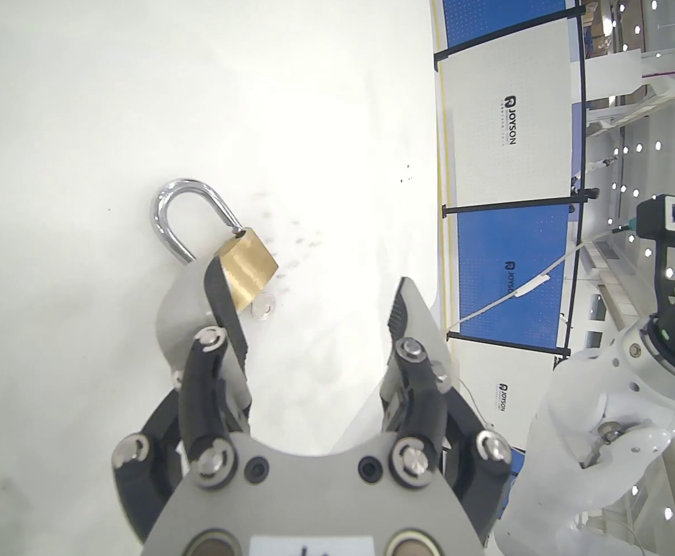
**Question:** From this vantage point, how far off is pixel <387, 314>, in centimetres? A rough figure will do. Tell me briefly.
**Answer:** The camera is separated from pixel <387, 314> by 37 centimetres.

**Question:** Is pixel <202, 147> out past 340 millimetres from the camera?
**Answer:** No.

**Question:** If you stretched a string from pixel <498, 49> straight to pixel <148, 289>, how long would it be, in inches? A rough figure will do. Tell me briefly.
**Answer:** As the crow flies, pixel <498, 49> to pixel <148, 289> is 123 inches.

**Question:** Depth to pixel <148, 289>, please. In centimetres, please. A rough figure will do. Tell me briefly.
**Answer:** Pixel <148, 289> sits 12 centimetres from the camera.

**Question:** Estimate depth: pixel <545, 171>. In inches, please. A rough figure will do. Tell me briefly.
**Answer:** The range from the camera to pixel <545, 171> is 92 inches.

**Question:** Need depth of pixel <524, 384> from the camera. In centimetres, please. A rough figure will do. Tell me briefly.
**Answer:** The depth of pixel <524, 384> is 316 centimetres.

